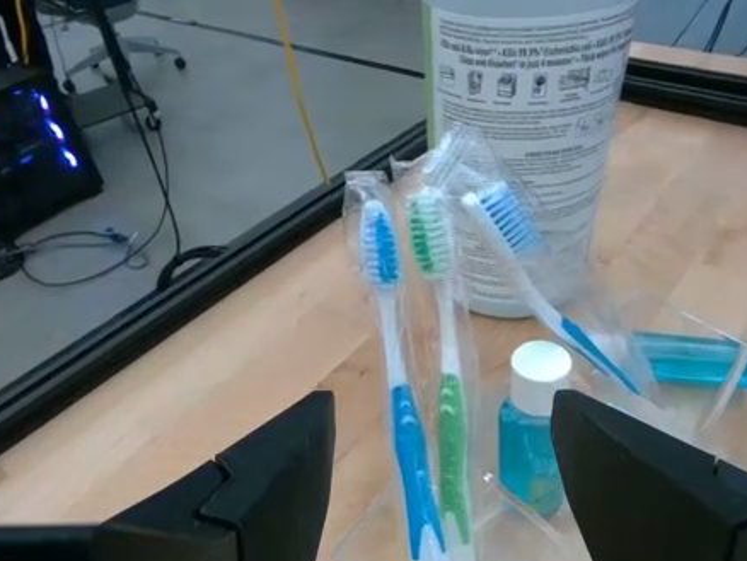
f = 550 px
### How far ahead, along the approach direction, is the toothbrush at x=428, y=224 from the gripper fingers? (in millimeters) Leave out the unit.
76

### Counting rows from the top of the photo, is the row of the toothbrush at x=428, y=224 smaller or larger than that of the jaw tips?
smaller

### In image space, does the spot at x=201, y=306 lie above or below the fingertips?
above

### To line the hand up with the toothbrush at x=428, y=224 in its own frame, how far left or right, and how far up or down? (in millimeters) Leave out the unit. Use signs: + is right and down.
[2, -22]

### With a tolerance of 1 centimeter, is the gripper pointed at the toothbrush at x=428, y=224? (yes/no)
no

